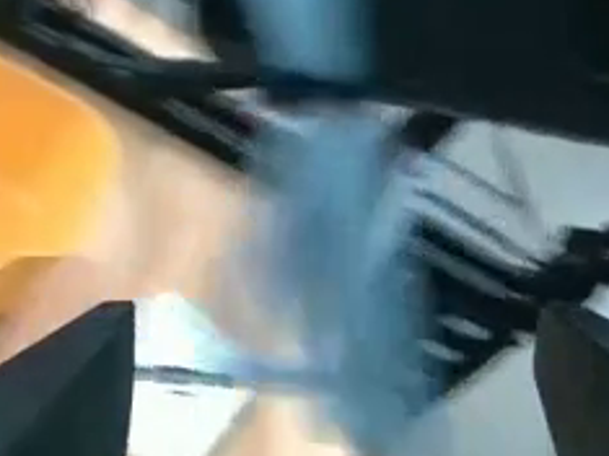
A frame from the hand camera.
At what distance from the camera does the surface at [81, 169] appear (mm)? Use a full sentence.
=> Seen from the camera, the surface at [81, 169] lies at a depth of 530 millimetres.
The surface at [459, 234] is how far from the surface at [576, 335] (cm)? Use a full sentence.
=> The actual distance between the surface at [576, 335] and the surface at [459, 234] is close to 76.8 centimetres.
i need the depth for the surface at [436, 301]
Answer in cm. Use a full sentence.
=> From the lens, the surface at [436, 301] is about 84.9 centimetres away.
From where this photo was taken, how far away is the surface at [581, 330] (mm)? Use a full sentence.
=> Along the camera's viewing axis, the surface at [581, 330] is 97 millimetres out.
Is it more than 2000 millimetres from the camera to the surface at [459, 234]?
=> no
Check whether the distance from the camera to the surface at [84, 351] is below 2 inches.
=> no
